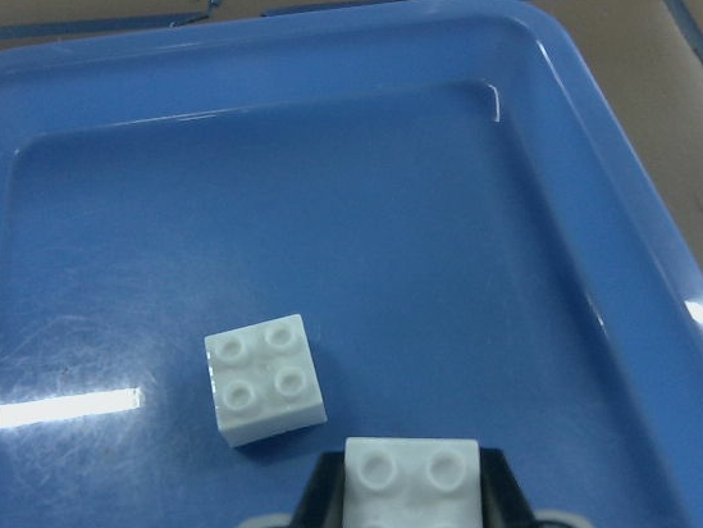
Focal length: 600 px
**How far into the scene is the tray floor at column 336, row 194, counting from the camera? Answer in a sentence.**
It's roughly 24.7 cm from the lens.

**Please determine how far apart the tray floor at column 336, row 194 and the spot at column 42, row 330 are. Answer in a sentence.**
It's about 12.1 cm.

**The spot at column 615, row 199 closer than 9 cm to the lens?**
no

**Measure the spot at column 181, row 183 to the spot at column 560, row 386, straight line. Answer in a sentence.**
That's roughly 16.9 cm.

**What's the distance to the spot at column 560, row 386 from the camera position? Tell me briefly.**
Depth: 20.1 cm.

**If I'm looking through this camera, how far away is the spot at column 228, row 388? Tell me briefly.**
About 17.9 cm from the camera.

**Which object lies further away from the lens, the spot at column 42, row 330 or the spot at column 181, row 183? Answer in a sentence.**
That would be the spot at column 181, row 183.

